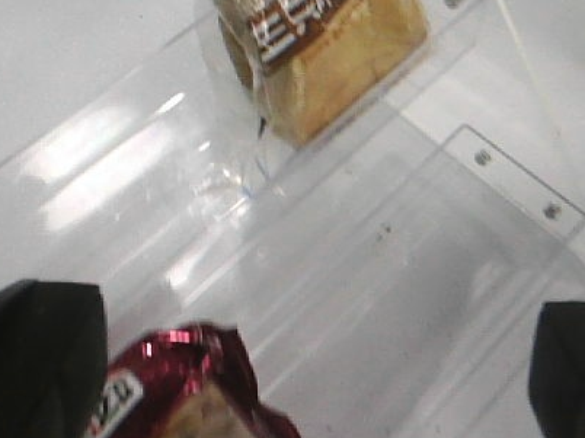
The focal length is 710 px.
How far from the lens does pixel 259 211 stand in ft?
1.306

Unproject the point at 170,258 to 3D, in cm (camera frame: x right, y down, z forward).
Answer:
(-6.5, 2.1, 38.7)

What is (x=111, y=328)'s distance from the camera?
37.2 cm

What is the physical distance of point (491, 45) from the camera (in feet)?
1.436

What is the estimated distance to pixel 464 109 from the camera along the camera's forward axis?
41.8 centimetres

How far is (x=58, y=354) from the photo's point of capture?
92 millimetres

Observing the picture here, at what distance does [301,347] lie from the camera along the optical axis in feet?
1.182

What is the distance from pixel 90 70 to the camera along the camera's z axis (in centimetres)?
45.2

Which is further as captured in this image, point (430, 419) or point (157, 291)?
point (157, 291)

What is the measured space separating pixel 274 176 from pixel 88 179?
17.9cm

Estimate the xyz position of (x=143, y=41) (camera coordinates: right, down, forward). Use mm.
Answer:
(-96, -114, 460)

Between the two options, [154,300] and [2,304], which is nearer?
[2,304]

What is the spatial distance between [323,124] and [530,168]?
17.7 centimetres

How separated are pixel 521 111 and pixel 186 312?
22.3 centimetres

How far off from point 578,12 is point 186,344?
345mm

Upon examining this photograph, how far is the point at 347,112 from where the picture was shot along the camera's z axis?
27.4cm

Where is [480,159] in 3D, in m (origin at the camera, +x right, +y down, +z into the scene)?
(0.108, -0.034, 0.401)

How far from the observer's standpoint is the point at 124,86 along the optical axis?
443 mm

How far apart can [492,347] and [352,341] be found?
0.227 feet

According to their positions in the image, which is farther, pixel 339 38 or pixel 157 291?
pixel 157 291

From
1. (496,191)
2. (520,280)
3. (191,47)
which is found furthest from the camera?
(191,47)

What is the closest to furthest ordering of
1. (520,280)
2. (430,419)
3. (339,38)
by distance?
1. (339,38)
2. (430,419)
3. (520,280)

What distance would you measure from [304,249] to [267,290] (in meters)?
0.030
